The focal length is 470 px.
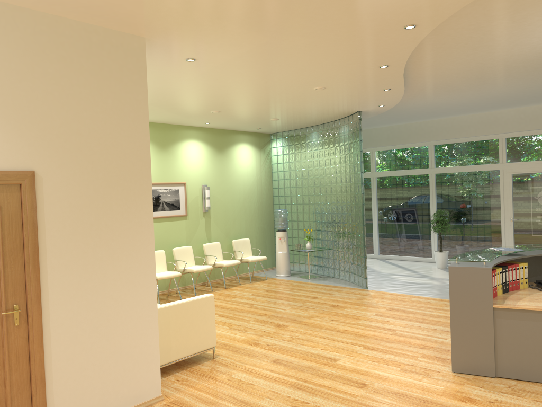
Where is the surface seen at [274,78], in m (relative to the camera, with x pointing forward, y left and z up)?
(6.04, -0.05, 1.61)

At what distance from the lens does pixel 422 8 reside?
387 centimetres

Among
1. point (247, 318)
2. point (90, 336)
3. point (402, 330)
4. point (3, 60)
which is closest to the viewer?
point (3, 60)

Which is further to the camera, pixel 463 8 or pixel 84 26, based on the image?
pixel 463 8

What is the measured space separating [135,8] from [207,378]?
140 inches

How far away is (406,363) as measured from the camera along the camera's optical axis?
16.5 feet

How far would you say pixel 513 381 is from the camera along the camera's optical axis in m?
4.47

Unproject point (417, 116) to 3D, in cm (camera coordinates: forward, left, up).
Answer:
(1079, -338, 199)

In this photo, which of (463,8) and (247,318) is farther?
(247,318)

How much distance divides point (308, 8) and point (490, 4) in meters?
1.77

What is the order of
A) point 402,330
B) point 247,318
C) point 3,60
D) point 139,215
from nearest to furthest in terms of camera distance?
1. point 3,60
2. point 139,215
3. point 402,330
4. point 247,318

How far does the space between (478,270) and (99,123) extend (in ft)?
12.4

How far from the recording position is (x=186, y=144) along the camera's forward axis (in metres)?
9.71

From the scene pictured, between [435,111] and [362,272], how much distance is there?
3.94 m

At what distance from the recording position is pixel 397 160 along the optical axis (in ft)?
40.2

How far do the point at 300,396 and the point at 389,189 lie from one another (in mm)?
8837

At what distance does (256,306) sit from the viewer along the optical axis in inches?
311

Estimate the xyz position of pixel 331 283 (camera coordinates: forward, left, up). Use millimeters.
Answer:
(9527, -1219, -1628)

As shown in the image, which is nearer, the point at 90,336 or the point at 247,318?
the point at 90,336

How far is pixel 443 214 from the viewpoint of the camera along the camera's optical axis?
10896 millimetres

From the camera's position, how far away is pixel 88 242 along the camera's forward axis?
12.7 ft

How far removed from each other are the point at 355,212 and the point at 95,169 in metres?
6.15

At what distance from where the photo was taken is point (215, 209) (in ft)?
33.7
